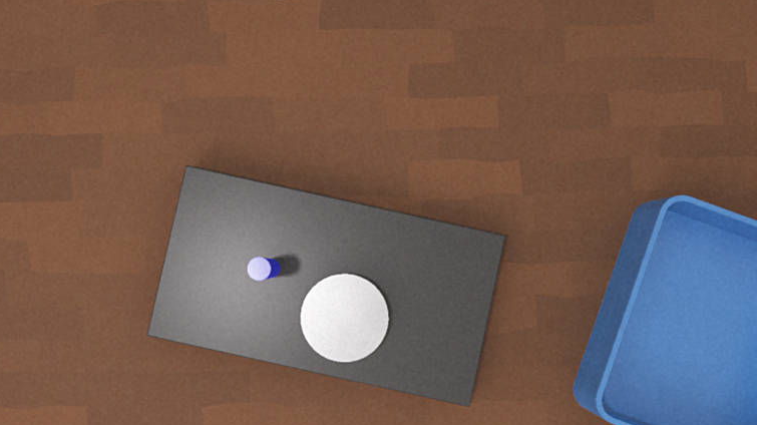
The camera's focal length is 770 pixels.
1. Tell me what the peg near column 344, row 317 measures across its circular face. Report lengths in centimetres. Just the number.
3.6
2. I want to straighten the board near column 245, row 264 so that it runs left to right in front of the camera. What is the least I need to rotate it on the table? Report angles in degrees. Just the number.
12
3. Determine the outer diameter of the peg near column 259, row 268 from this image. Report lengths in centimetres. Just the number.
0.8
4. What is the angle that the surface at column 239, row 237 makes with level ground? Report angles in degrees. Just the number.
0
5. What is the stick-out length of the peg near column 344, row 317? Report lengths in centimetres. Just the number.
1.1
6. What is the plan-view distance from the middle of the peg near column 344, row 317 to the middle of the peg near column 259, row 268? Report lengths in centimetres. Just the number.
3.8
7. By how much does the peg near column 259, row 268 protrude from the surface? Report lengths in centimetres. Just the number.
5.4
